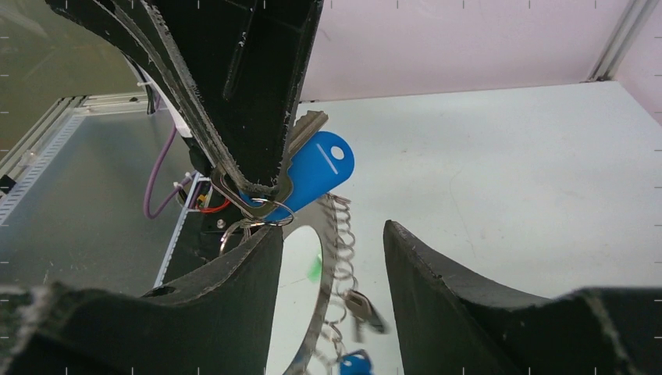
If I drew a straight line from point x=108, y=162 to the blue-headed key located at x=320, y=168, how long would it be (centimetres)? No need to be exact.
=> 72
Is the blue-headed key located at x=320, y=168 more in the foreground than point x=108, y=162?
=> Yes
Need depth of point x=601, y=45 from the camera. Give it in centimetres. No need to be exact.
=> 70
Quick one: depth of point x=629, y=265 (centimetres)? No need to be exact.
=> 44
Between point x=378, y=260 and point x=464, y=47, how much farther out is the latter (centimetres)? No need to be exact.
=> 23
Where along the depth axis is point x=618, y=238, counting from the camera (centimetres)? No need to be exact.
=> 47
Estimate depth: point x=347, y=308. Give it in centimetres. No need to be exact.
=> 44
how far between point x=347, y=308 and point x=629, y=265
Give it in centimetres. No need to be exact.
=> 38
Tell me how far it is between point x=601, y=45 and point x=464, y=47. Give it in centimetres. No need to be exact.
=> 29
